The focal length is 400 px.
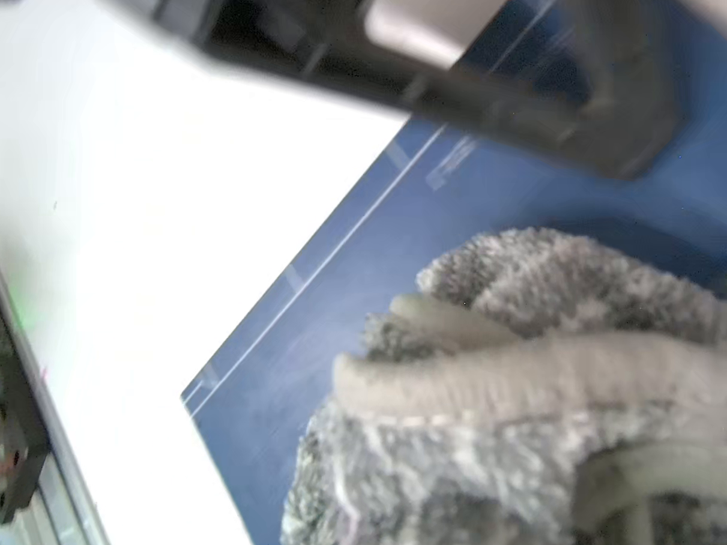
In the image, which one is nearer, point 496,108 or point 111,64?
point 496,108

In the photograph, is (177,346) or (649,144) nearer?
(649,144)

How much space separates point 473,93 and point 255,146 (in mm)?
113

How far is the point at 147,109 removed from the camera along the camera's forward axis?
0.220 meters

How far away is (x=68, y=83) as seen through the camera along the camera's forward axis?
11.01 inches

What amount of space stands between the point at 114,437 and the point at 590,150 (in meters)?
0.254

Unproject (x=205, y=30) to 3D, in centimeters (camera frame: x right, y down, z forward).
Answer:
(-2.4, -3.5, 6.8)

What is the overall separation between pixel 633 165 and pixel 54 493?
341mm

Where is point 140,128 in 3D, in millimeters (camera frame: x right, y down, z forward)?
(-107, -67, 224)

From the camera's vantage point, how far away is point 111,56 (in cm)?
24.5

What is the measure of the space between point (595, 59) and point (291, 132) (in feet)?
0.352

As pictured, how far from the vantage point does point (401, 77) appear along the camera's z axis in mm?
72

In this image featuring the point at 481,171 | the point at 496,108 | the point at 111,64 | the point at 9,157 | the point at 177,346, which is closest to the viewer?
the point at 496,108

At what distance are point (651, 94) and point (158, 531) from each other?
0.810ft

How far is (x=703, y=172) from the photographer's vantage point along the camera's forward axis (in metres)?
0.073

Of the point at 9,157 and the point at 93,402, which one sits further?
the point at 9,157

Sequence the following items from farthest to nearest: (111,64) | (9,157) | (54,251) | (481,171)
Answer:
(9,157), (54,251), (111,64), (481,171)

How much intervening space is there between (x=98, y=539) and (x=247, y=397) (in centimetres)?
15.0

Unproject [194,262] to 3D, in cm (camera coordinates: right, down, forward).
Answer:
(-7.0, -0.4, 19.1)

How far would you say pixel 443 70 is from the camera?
71mm

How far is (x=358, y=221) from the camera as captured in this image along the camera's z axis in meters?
0.131

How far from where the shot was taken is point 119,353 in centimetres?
23.3

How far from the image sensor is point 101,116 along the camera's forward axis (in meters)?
0.250
